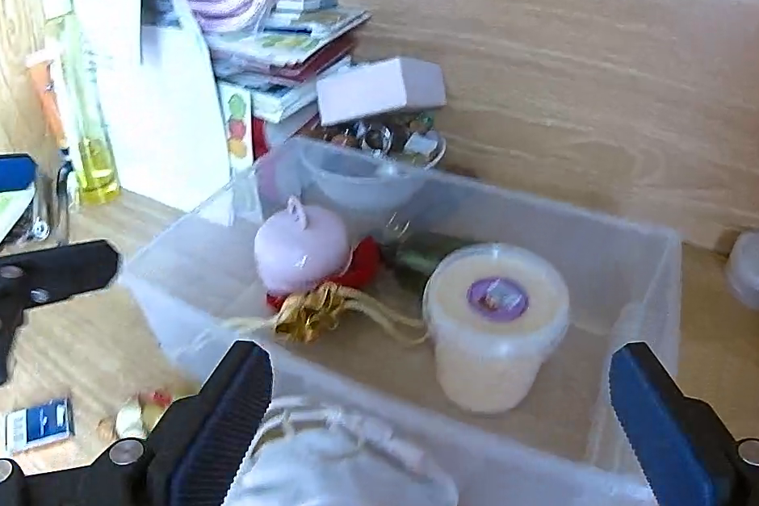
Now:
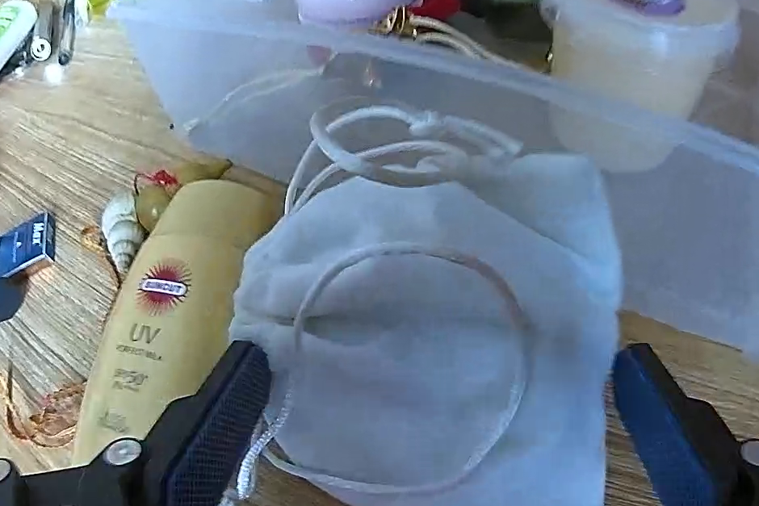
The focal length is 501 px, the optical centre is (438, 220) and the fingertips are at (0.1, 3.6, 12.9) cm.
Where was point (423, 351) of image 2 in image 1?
out of view
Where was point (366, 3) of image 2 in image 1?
[307, 270]
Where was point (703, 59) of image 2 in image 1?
[535, 356]
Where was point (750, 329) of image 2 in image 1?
out of view
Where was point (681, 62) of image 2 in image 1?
[513, 361]
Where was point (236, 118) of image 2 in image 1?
[209, 350]
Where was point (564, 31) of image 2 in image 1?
[436, 338]
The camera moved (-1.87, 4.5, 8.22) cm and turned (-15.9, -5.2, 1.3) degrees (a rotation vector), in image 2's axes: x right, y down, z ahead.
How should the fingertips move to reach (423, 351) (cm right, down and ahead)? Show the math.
Same point in image 1: out of view, so can't triangulate
Estimated depth ≈ 10.3 cm
Right of the camera = (x - centre x) * depth / focal length = (423 - 438) * 10.3 / 501 = -0.3 cm
Down from the camera = (y - centre y) * depth / focal length = (351 - 220) * 10.3 / 501 = 2.7 cm
From the fingertips = (right, down, depth) - fingertips = (-0.3, 2.7, 10.3) - (0.1, 3.6, 12.9) = (-0.4, -0.9, -2.6) cm
Is that point where the fingertips would close? maybe
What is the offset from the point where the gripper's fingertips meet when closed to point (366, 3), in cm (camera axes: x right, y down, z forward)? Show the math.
Same point in image 1: (307, 270)
Lens distortion: too large to triangulate
Estimated depth ≈ 20.1 cm
Right of the camera ≈ -3.1 cm
Down from the camera ≈ -9.4 cm
From the fingertips = (right, down, depth) - fingertips = (-3.1, -9.4, 20.1) - (0.1, 3.6, 12.9) = (-3.2, -13.0, 7.2) cm
Is that point where the fingertips would close? no
